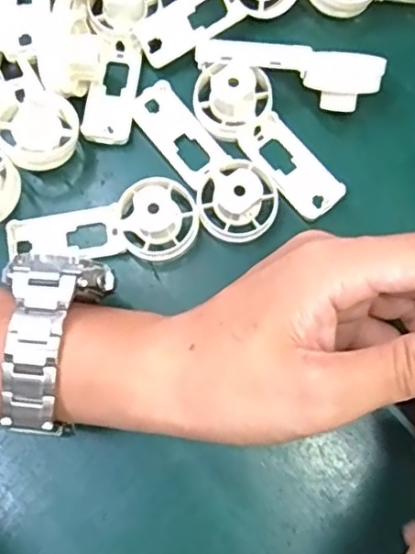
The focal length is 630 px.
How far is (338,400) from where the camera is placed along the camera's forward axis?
0.21 meters

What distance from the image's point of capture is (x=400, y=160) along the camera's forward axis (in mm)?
323

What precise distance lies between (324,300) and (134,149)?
158 millimetres

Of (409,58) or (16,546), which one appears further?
(409,58)

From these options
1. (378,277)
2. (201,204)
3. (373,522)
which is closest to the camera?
(378,277)

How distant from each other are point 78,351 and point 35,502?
91 mm

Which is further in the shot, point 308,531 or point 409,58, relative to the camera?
point 409,58

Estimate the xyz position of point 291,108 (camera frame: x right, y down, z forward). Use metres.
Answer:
(0.043, -0.086, 0.324)

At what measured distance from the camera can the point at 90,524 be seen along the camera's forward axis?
286 millimetres

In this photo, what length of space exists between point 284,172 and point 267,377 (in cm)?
13.5

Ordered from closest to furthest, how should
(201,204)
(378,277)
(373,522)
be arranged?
(378,277), (373,522), (201,204)

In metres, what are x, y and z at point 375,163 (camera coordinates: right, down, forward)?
(0.086, -0.058, 0.323)

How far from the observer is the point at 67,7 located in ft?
1.06

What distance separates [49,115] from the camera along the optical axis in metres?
0.32

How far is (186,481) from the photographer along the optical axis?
28.8cm

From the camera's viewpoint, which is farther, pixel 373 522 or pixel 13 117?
pixel 13 117

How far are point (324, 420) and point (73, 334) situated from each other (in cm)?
10.2

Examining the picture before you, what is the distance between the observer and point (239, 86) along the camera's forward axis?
307mm

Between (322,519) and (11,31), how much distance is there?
279mm

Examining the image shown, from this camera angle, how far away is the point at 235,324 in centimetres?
23.6

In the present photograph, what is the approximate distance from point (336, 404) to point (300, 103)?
171 mm

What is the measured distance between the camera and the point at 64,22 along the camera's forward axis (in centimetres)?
31.5

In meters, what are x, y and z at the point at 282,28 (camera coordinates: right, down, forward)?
(0.040, -0.133, 0.341)
